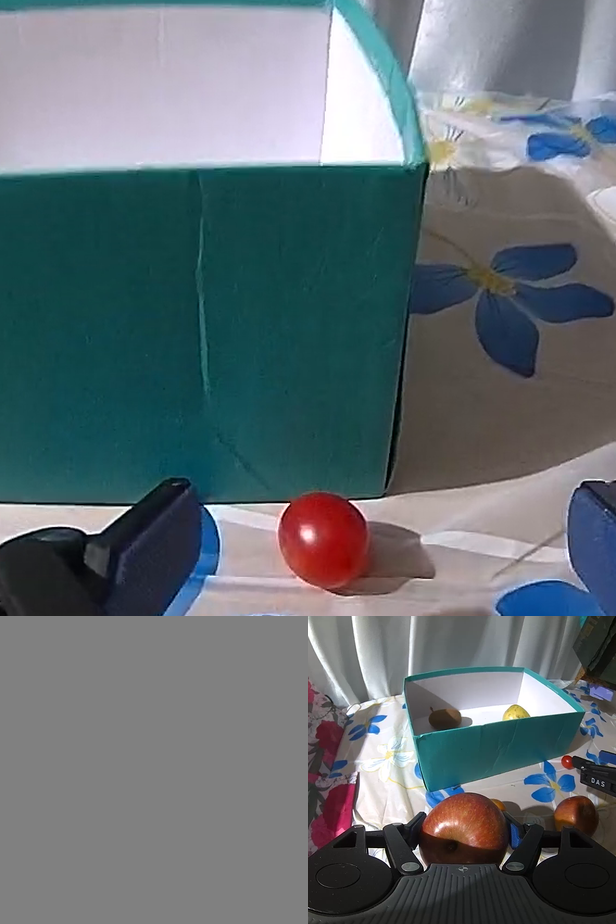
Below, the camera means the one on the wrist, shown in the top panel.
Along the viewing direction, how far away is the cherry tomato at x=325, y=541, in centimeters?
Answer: about 20.5 centimeters
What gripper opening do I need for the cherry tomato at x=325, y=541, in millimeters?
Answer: about 24 millimeters
